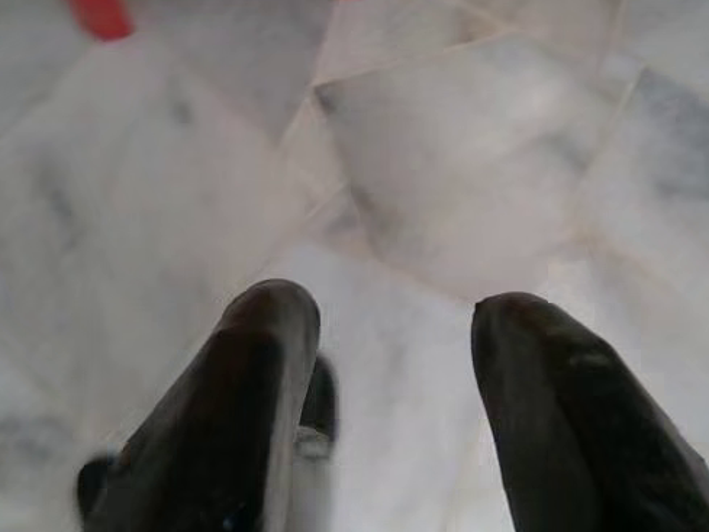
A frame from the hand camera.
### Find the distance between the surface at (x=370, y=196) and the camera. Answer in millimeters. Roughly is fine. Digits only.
654

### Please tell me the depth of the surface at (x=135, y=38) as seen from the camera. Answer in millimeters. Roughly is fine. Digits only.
679

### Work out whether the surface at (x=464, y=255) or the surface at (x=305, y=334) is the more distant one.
surface at (x=464, y=255)

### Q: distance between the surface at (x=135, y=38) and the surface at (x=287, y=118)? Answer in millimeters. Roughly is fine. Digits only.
204

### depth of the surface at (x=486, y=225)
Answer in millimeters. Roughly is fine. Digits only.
652

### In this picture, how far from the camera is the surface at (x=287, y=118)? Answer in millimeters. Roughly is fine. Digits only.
660

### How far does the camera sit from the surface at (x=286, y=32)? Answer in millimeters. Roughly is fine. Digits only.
668

